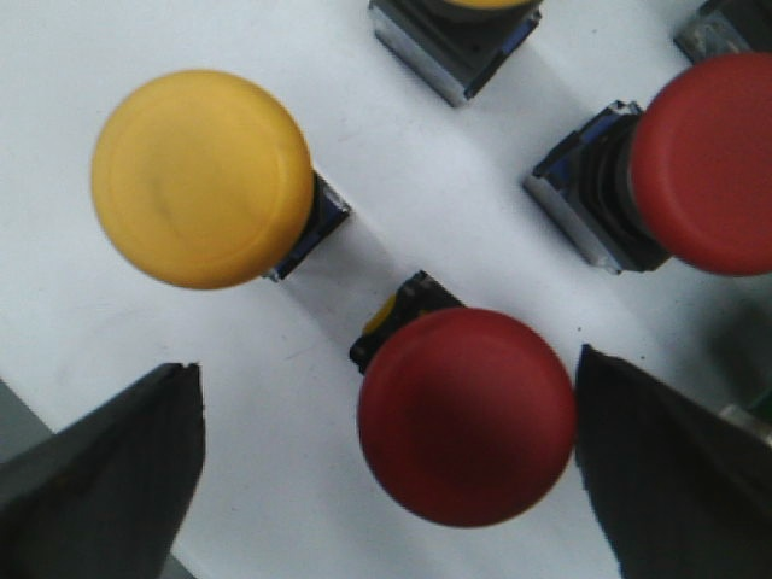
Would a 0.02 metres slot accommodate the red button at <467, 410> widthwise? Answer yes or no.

no

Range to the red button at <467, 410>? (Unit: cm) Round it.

10

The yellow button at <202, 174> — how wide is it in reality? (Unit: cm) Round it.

4

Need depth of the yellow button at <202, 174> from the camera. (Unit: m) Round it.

0.10

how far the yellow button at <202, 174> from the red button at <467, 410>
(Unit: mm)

60

